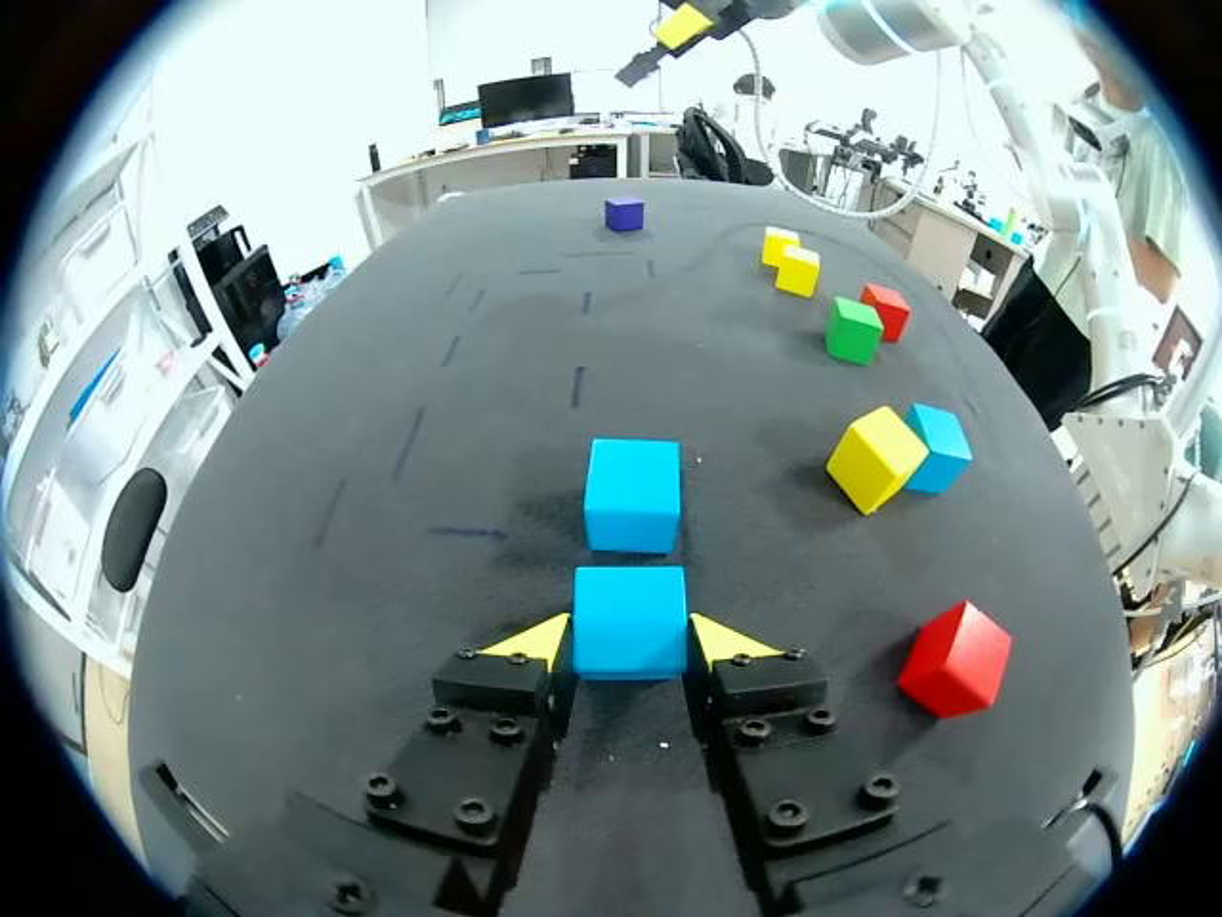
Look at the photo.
The yellow cube @ <875, 461> and the purple cube @ <621, 213> sit about 13 inches from each other.
